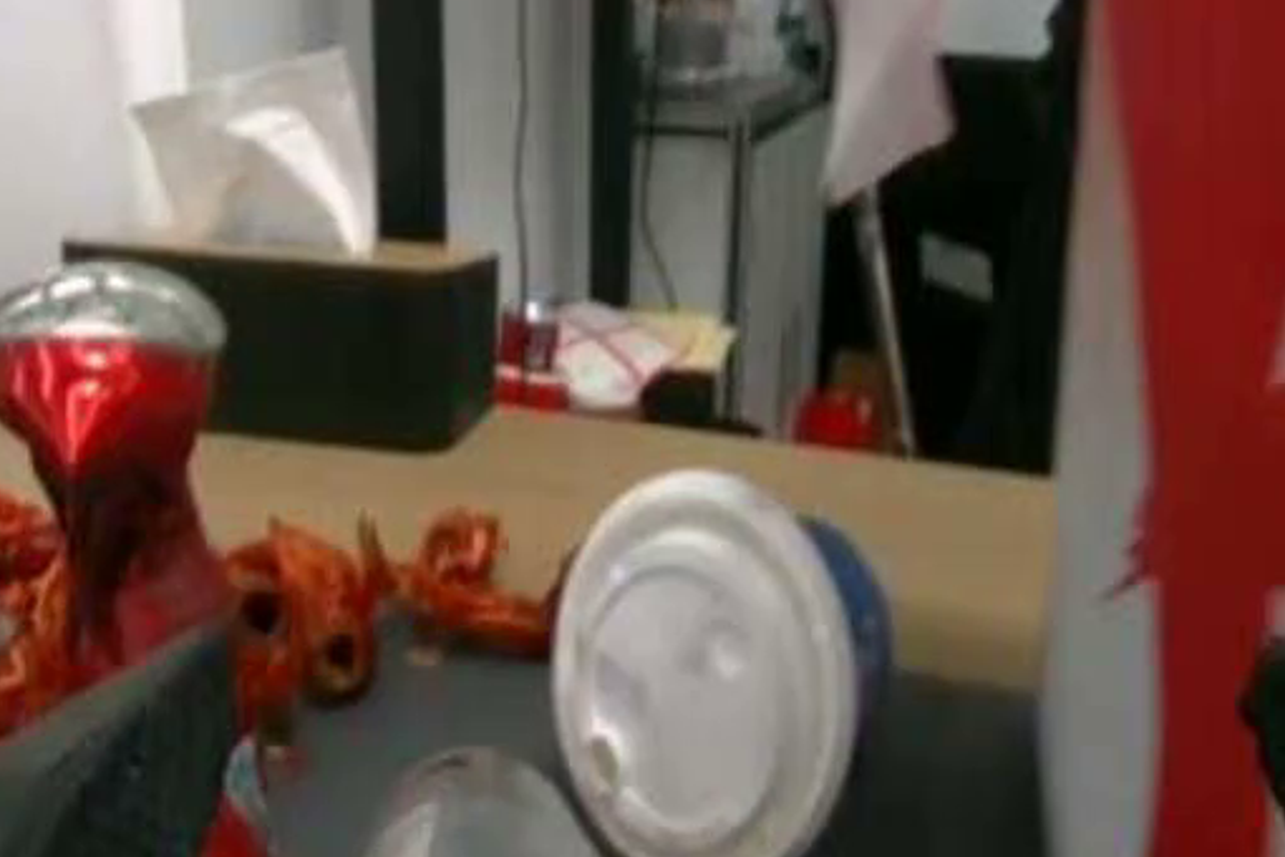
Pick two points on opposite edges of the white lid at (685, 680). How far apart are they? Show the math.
True size ≈ 8.9 cm
Edges: (553, 680), (857, 680)
Apparent size = 857 − 553 = 304 px
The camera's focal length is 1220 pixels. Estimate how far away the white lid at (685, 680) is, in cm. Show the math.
Depth = focal length × true size / apparent size = 1220 × 8.9 / 304 = 35.7 cm
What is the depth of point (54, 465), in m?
0.248
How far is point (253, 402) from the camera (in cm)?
68.6
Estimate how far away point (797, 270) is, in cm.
236.6
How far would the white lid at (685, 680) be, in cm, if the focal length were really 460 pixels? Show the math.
Depth = focal length × true size / apparent size = 460 × 8.9 / 304 = 13.5 cm
